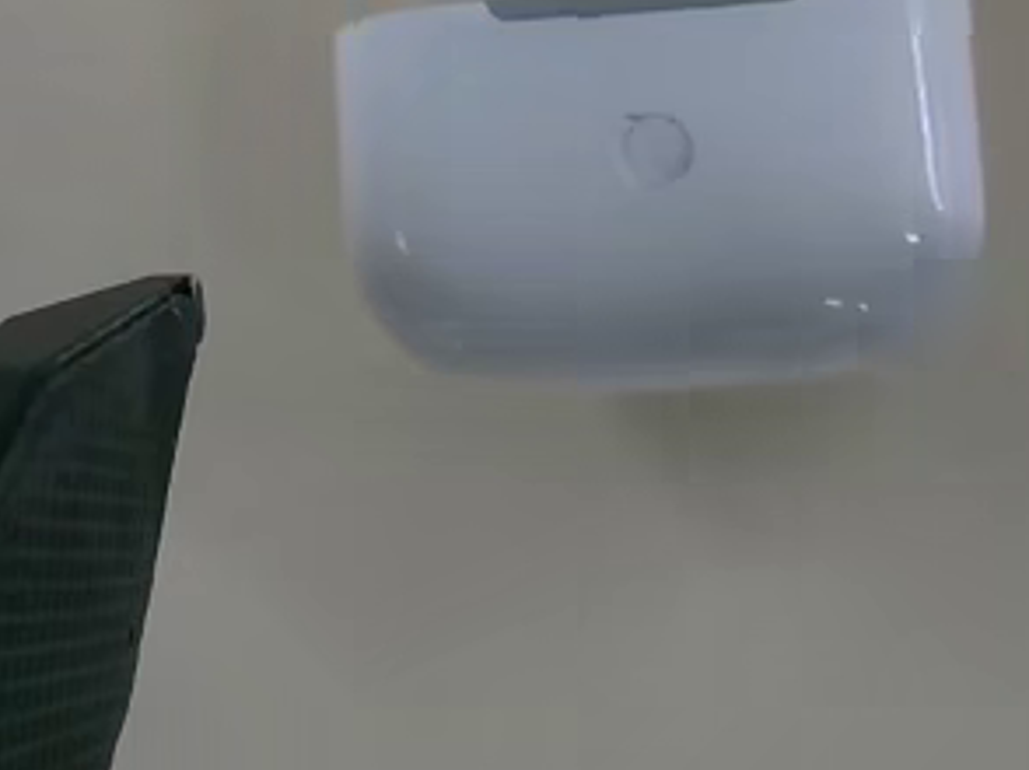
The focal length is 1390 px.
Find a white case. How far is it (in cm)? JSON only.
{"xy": [642, 194], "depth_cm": 9.2}
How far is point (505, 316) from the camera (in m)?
0.094
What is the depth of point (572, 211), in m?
0.093
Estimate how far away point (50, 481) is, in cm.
7.3
